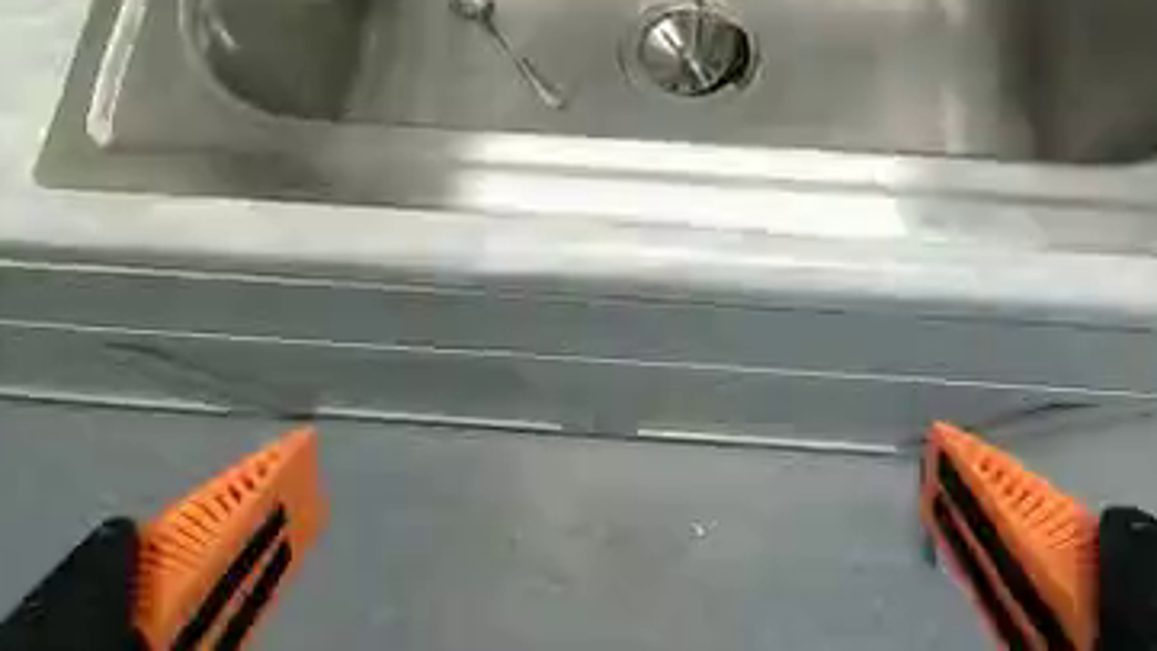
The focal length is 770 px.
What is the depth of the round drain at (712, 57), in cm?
59.5
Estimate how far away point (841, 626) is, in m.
1.083
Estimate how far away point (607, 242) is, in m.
0.334
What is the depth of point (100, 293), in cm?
35.9
